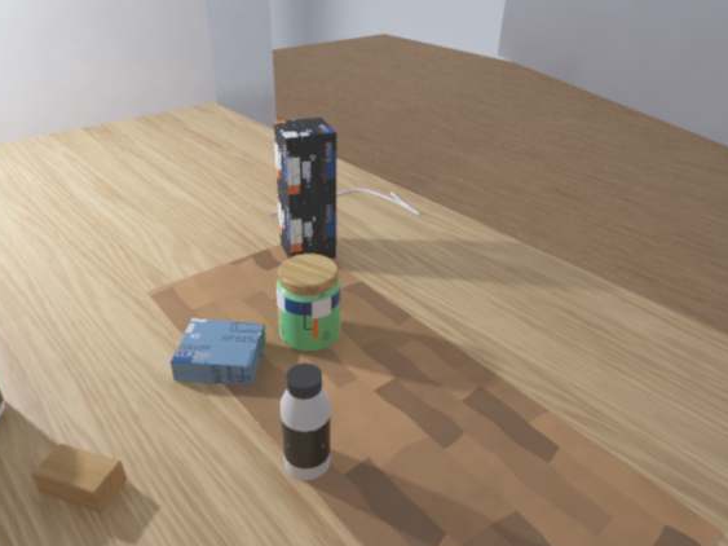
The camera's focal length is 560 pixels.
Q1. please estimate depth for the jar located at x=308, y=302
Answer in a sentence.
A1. Relative to the camera, the jar located at x=308, y=302 sits at a depth of 61.2 cm.

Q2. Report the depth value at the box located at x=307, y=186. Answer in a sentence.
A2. The box located at x=307, y=186 is at a depth of 75.5 cm.

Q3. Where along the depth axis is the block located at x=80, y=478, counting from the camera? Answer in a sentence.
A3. Looking through the camera, the block located at x=80, y=478 is about 47.2 cm away.

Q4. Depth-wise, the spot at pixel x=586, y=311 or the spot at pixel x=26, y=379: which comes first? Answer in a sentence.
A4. Between the spot at pixel x=586, y=311 and the spot at pixel x=26, y=379, the lens is nearest to the spot at pixel x=26, y=379.

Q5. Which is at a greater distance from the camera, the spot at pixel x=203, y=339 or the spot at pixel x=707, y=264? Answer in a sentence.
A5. Of the two, the spot at pixel x=203, y=339 and the spot at pixel x=707, y=264, the farther is the spot at pixel x=707, y=264.

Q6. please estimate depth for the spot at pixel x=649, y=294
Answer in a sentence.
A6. Along the camera's viewing axis, the spot at pixel x=649, y=294 is 207.5 cm out.

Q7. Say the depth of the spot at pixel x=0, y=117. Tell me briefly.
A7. The depth of the spot at pixel x=0, y=117 is 117.1 cm.

